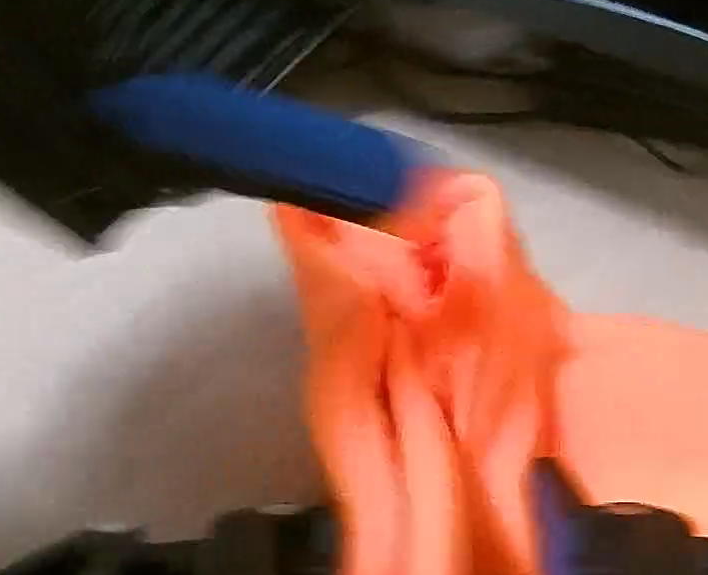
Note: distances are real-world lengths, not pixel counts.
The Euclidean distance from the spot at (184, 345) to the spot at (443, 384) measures 13.0cm.
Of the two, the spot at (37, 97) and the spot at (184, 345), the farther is the spot at (184, 345).
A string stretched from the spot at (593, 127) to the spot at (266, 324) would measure 21.0cm.
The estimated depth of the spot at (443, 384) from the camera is 13.8cm.
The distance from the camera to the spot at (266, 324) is 25.4cm.
